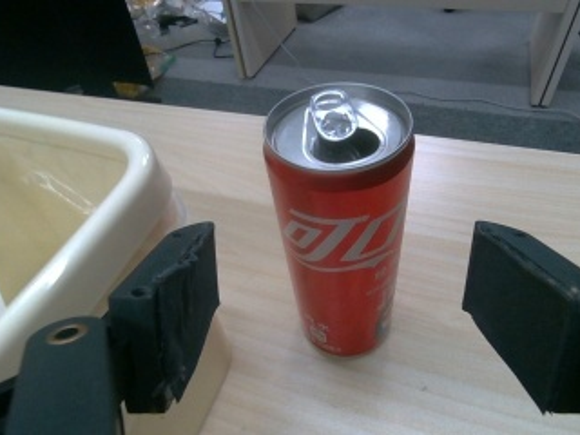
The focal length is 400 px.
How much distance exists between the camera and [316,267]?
6.54 inches

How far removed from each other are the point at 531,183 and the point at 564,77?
1.591 m

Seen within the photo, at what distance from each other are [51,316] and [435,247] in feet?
0.788

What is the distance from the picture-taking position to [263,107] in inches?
62.58

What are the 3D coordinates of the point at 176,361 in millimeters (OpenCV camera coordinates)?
(-21, 27, 74)

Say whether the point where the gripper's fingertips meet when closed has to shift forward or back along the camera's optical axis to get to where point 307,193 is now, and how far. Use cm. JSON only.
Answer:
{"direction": "forward", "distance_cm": 2.4}

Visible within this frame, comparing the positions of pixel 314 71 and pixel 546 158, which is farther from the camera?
pixel 314 71

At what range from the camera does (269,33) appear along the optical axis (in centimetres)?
180.2

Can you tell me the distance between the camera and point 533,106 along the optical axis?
141.6 cm

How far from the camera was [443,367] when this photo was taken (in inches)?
8.72

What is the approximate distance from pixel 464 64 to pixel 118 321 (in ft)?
6.215

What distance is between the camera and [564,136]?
1285mm

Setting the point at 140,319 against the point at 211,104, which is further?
the point at 211,104

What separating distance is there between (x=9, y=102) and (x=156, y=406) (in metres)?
0.566

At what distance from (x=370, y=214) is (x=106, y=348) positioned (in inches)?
3.98

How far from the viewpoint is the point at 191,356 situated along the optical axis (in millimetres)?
80

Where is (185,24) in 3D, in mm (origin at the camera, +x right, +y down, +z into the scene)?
(-587, -1093, 2242)

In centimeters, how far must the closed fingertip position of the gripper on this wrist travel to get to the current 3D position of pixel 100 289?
7.0

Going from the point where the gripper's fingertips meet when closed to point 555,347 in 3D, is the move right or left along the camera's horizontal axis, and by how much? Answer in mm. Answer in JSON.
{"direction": "right", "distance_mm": 33}

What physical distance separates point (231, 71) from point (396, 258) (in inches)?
70.85

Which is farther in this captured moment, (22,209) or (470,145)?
(470,145)

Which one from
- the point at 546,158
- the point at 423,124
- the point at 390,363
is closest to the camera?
the point at 390,363

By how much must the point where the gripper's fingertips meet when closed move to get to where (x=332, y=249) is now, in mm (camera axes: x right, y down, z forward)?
(3, 6, 42)

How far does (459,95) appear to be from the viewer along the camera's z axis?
150.9cm

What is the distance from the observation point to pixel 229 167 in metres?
0.365

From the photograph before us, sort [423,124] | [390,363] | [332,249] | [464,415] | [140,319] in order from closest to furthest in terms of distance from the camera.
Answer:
1. [140,319]
2. [332,249]
3. [464,415]
4. [390,363]
5. [423,124]

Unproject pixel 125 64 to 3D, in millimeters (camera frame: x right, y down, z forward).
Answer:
(-609, -571, 1485)
